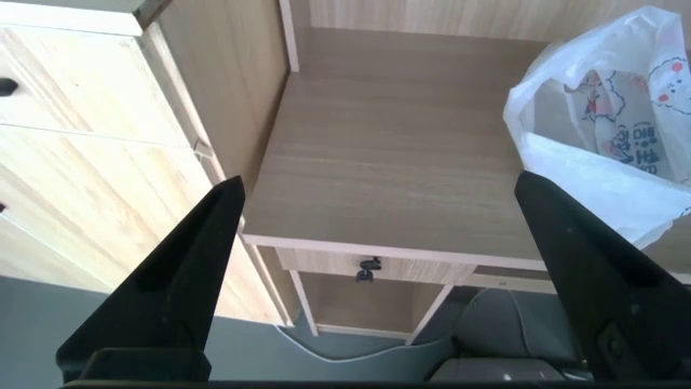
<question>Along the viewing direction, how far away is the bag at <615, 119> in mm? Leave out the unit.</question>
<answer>546</answer>
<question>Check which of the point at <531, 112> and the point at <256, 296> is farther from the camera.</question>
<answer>point at <256, 296></answer>
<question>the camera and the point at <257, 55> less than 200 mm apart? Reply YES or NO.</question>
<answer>NO</answer>
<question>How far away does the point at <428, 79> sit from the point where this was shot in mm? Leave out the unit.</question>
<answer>630</answer>
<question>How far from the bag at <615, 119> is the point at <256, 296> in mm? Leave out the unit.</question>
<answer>750</answer>
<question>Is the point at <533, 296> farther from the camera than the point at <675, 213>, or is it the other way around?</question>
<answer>point at <533, 296></answer>
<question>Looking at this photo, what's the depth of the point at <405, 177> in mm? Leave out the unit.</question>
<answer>506</answer>
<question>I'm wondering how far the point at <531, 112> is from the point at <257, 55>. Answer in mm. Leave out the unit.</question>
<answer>408</answer>
